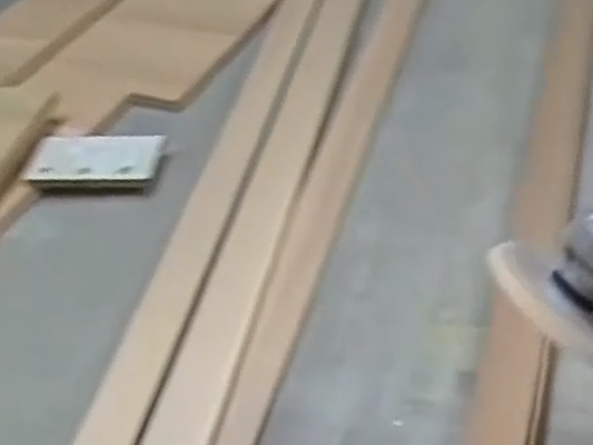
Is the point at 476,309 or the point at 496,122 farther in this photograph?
the point at 496,122

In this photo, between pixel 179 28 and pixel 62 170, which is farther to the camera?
pixel 179 28

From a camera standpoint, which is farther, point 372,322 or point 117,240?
point 117,240

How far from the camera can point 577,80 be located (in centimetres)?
98.9

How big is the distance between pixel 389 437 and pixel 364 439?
0.81 inches

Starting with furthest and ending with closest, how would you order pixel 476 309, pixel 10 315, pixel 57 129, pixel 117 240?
1. pixel 57 129
2. pixel 117 240
3. pixel 10 315
4. pixel 476 309

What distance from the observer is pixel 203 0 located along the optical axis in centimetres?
118.2

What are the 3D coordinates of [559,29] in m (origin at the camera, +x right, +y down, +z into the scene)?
(0.345, -0.253, 1.025)

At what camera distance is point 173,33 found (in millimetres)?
1133

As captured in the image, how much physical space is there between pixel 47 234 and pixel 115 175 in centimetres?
9.8

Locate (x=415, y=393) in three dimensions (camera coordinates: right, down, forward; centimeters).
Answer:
(9.9, 14.2, 65.5)

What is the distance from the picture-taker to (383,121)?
0.851 meters

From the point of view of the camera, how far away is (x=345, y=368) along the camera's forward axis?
26.46 inches

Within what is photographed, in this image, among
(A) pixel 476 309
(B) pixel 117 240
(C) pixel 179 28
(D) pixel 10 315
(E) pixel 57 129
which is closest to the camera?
(A) pixel 476 309

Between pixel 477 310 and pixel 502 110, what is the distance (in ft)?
1.051

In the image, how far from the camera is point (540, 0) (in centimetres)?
106.5

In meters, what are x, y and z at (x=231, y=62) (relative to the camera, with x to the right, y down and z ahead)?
(-0.081, -0.201, 1.000)

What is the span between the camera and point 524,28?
1.021m

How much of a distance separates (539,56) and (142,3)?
573mm

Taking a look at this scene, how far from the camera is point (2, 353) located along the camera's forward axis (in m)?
0.769

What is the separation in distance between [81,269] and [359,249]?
300mm

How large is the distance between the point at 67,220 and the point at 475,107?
0.482 meters

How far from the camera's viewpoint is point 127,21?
1146mm
